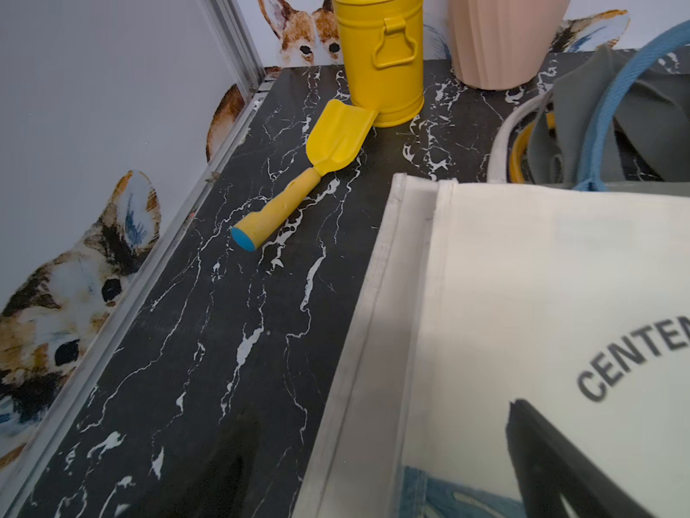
<question>Which direction, up or down in its own view, must the hand go to point right at the blue handle at (597, 152)?</question>
<answer>Up</answer>
<question>How far do the fingertips need to slide left or right to match up with the blue handle at (597, 152)?</question>
<answer>132 mm right</answer>
<question>The blue handle at (597, 152) — how far ahead of the fingertips along the approach axis?</question>
<answer>124 mm</answer>
